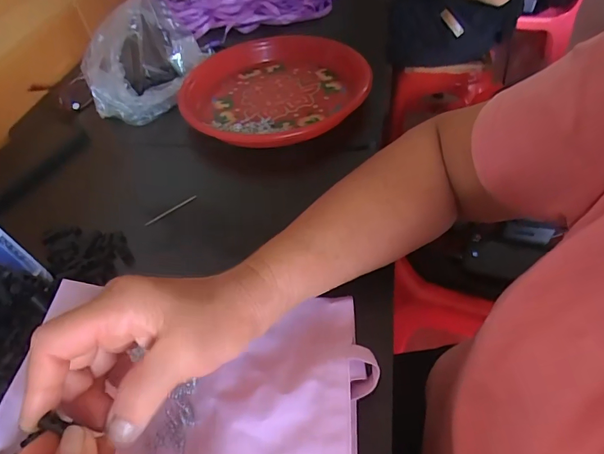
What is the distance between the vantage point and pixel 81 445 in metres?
0.20

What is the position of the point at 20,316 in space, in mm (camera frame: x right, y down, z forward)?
(-223, 71, 329)

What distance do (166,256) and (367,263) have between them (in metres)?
0.20

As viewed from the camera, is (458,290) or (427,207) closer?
(427,207)

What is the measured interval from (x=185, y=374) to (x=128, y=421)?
3.9cm

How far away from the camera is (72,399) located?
0.23 metres

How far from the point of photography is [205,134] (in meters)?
0.47

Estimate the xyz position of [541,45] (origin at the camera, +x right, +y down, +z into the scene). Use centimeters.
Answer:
(109.0, -82.6, 192.1)

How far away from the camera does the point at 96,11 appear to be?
83.6 cm

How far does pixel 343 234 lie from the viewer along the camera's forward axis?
0.30m

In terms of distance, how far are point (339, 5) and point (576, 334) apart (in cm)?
79.0

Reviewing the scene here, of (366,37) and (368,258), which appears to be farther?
(366,37)

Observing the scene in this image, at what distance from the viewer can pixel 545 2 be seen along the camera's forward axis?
1625mm

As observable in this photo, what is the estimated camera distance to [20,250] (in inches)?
13.13

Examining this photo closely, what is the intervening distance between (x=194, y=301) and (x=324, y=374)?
0.11 metres

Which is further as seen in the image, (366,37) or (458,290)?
(366,37)

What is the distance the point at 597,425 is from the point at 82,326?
250 mm

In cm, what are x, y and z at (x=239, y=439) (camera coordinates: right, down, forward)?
(-3.8, 13.0, 25.8)

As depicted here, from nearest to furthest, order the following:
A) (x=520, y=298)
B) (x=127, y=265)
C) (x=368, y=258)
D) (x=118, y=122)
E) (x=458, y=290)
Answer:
1. (x=520, y=298)
2. (x=368, y=258)
3. (x=127, y=265)
4. (x=118, y=122)
5. (x=458, y=290)

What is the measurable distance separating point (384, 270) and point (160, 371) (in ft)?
0.61

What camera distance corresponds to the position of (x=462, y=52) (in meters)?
1.08

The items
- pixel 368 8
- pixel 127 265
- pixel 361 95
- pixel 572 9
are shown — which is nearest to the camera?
pixel 127 265

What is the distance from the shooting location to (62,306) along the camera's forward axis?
0.34m
